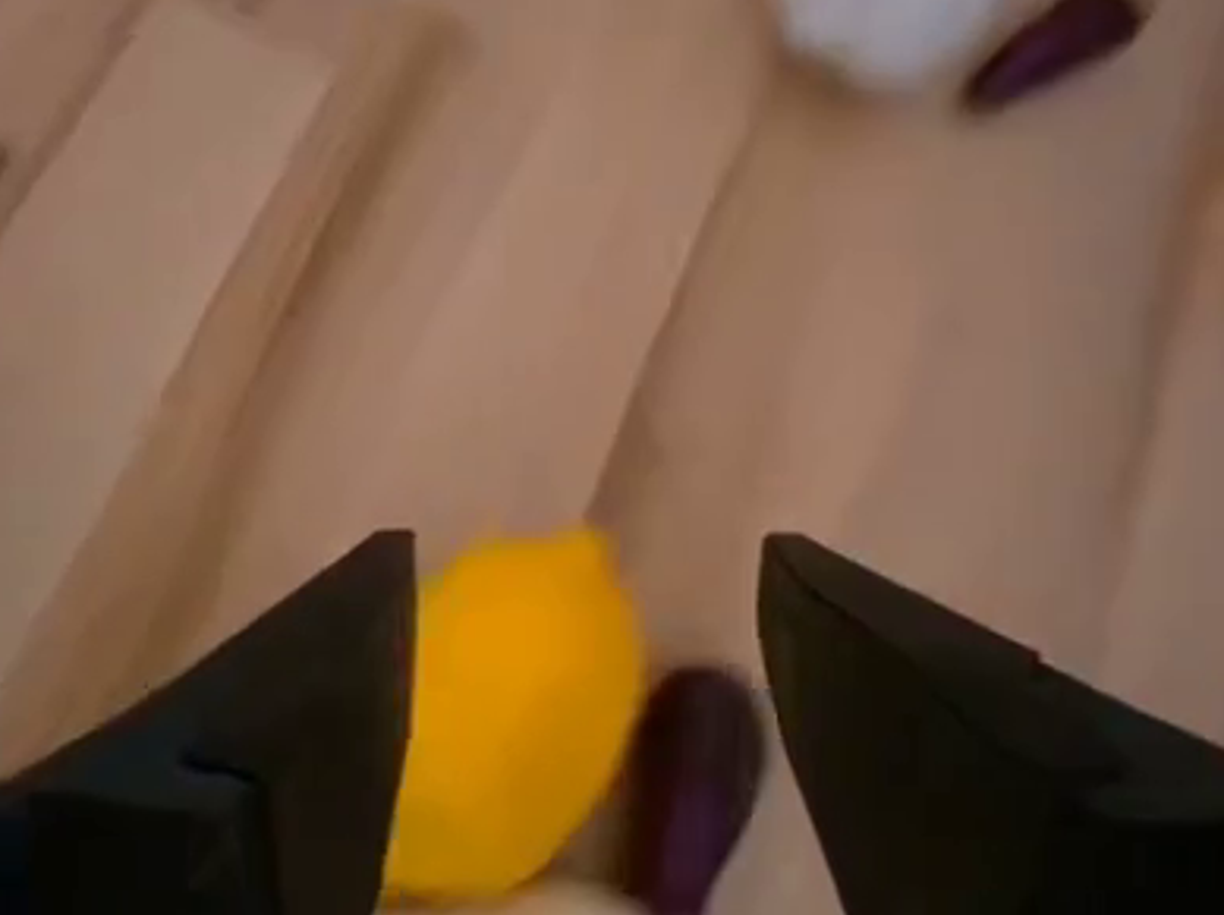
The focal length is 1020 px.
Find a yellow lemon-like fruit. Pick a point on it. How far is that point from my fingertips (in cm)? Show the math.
Where the fingertips would meet: at (603, 588), depth ≈ 11.0 cm
Yellow lemon-like fruit: at (533, 665), depth ≈ 17.4 cm
Ahead = object depth - fingertip depth = 17.4 - 11.0 = 6.4 cm
Right of the fingertips ≈ -0.6 cm
Down from the fingertips ≈ 2.4 cm
Total distance = sqrt(ahead^2 + right^2 + down^2) = sqrt(6.4^2 + (-0.6)^2 + 2.4^2) = 6.9 cm
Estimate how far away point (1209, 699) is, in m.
0.261
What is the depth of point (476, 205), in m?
0.231
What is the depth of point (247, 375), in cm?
21.2
